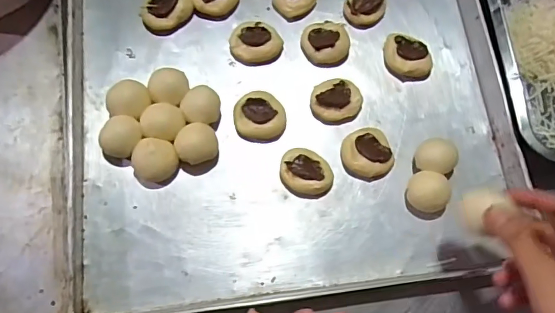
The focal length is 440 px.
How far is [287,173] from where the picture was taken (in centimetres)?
44.5

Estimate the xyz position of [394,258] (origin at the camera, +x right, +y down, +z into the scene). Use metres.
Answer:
(0.118, 0.103, 0.441)

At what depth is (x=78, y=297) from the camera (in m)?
0.402

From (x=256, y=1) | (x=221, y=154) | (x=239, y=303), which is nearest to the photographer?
(x=239, y=303)

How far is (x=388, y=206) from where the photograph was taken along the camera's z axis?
0.454 meters

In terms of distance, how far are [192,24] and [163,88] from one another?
0.099m

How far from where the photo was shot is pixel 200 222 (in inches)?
17.32

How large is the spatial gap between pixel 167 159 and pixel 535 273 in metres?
0.331

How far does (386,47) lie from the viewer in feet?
1.635

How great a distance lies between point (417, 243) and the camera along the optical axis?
1.457 ft

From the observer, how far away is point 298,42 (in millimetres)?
506

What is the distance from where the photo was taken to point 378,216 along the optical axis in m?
0.451

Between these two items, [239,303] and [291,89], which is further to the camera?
[291,89]

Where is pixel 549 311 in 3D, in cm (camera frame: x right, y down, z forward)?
(18.7, 10.7, 30.0)

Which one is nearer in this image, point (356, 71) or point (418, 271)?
point (418, 271)

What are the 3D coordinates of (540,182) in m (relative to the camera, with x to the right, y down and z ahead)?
(0.292, 0.029, 0.483)

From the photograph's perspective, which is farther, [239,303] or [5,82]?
[5,82]

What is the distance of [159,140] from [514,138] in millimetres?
366

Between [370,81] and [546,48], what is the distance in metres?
0.204

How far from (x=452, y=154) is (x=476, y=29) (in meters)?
0.164

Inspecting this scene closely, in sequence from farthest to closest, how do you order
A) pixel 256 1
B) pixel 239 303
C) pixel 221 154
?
pixel 256 1
pixel 221 154
pixel 239 303

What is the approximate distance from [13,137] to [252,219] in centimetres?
27.5

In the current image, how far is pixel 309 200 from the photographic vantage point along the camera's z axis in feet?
1.480
